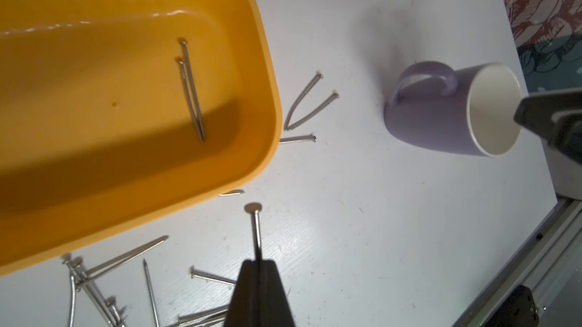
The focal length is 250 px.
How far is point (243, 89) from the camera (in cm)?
24.0
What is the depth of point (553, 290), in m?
0.431
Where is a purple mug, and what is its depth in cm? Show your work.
Position in the image: (454, 115)
Edges: (450, 152), (454, 71)
Size in pixels = √((454 − 450)² + (152 − 71)²) = 81 px
True size ≈ 7.1 cm
Depth = focal length × true size / size in pixels = 250 × 7.1 / 81 = 21.9 cm
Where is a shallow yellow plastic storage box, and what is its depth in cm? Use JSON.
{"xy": [60, 151], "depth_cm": 19.8}
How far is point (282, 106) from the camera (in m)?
0.265
